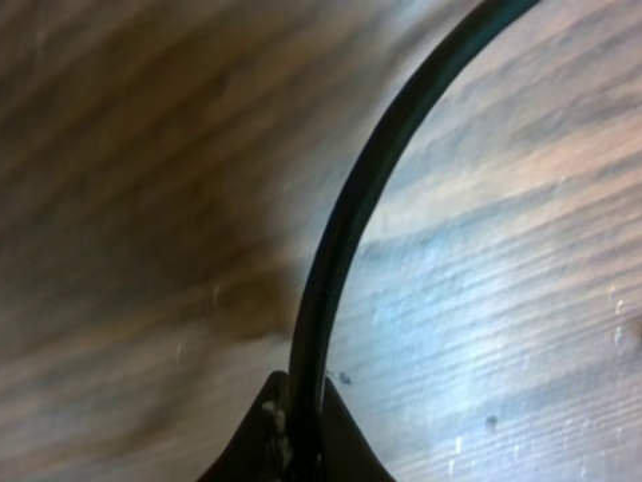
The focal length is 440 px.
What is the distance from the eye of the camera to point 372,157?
84 mm

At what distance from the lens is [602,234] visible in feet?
0.34

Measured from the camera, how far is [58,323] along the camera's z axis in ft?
0.33

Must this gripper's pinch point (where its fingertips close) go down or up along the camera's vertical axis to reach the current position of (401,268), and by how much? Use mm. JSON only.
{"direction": "up", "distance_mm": 28}

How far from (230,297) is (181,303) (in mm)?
12

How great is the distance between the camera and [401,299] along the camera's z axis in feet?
0.34

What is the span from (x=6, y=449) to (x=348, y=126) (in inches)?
4.99

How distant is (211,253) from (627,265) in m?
0.10

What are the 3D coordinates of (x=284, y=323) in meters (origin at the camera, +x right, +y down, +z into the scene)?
(-0.009, 0.020, 0.105)

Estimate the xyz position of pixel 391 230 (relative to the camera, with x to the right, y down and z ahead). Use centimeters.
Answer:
(1.5, -0.2, 9.7)

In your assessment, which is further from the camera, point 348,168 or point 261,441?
point 348,168

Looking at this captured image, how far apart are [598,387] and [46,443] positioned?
157 millimetres

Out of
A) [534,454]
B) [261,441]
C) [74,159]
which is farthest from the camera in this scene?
[534,454]

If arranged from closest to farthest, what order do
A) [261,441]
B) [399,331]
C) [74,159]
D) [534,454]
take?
[261,441] → [74,159] → [399,331] → [534,454]

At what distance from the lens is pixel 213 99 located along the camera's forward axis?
0.266 feet

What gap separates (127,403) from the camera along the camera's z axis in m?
0.11

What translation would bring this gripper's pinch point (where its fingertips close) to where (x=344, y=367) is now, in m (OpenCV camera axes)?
(0.010, -0.001, 0.018)

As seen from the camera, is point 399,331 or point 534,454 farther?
point 534,454

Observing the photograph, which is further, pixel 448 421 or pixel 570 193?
pixel 448 421

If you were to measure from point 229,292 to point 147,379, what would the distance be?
3.4 centimetres

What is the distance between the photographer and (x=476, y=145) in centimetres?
9.0

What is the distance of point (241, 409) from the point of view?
0.384 ft

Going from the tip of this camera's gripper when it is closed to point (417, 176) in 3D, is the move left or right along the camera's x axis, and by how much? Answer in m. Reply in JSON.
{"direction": "right", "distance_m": 0.024}

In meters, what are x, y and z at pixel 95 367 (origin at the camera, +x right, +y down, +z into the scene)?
(-0.057, 0.032, 0.107)

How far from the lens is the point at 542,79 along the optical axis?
0.09 metres

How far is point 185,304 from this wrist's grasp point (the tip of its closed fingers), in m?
0.03

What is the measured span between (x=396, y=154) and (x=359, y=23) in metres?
0.03
